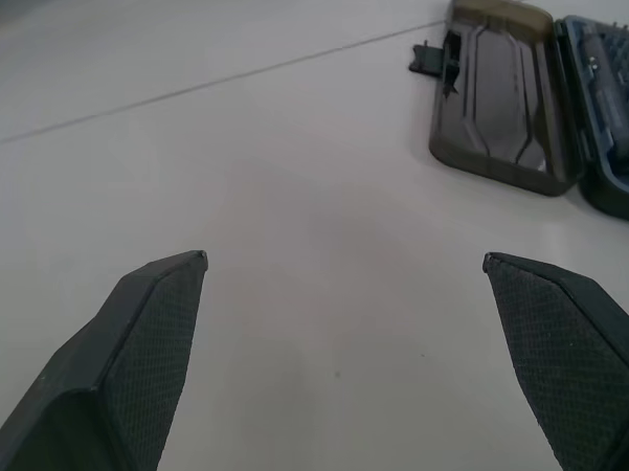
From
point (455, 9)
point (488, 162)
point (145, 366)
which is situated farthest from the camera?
point (455, 9)

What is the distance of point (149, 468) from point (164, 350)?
0.75 inches

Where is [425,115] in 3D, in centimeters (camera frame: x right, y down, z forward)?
(7.0, -7.6, 26.0)

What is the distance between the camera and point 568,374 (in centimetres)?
7.0

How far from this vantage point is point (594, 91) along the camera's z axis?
0.25 meters

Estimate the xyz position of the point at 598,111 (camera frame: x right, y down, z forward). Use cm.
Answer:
(16.4, -7.2, 23.8)

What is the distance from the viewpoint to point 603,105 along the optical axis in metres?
0.24

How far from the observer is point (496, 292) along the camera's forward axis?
0.10 metres

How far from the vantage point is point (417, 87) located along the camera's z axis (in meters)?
0.28

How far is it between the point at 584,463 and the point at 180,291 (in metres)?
0.08

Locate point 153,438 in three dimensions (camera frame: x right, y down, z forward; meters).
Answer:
(-0.027, 0.034, 0.068)

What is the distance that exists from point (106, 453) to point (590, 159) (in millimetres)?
251

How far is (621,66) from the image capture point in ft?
0.88

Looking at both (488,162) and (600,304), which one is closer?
(600,304)

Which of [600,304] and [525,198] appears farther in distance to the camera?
[525,198]

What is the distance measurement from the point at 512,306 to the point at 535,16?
0.32 meters

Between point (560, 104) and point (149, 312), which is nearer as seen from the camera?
point (149, 312)

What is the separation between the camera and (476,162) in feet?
0.72

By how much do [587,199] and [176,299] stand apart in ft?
0.78

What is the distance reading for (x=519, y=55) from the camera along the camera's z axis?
11.61 inches

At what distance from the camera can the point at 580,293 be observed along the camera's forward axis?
72 mm

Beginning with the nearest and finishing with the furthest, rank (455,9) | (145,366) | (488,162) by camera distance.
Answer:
(145,366)
(488,162)
(455,9)
